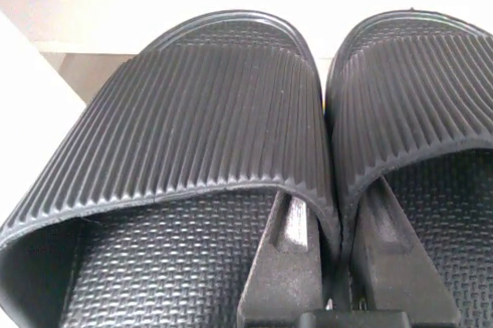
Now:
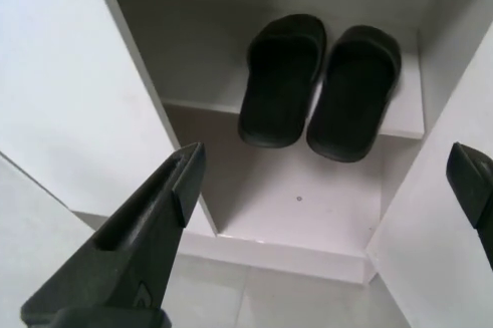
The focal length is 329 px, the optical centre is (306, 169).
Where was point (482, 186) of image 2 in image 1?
on the gripper
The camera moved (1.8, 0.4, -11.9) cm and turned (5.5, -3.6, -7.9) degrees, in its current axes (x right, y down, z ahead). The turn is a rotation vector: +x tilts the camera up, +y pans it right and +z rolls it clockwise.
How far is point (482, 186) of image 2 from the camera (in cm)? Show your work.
Same point in image 1: it moves with the camera, so can't triangulate
Depth by eye ≈ 10.2 cm
